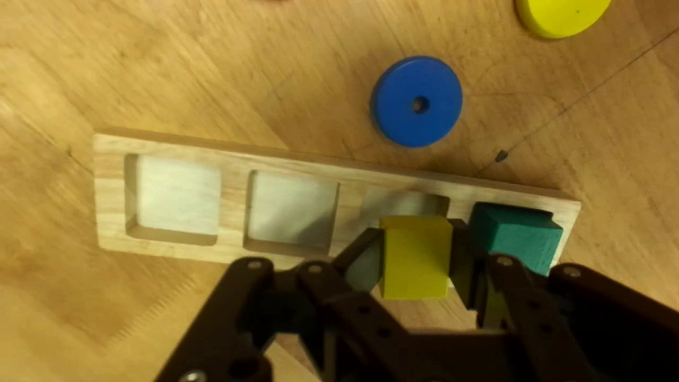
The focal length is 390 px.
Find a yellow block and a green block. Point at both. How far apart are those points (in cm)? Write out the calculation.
Yellow block: pixel (418, 235), depth ≈ 15.1 cm
Green block: pixel (515, 231), depth ≈ 16.9 cm
Gap across the image ≈ 4.5 cm
Depth gap = 16.9 - 15.1 = 1.8 cm
Total distance = √(gap across the image² + depth gap²) = √(4.5² + 1.8²) = 4.8 cm
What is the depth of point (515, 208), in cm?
17.9
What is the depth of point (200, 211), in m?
0.178
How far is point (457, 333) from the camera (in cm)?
9.7
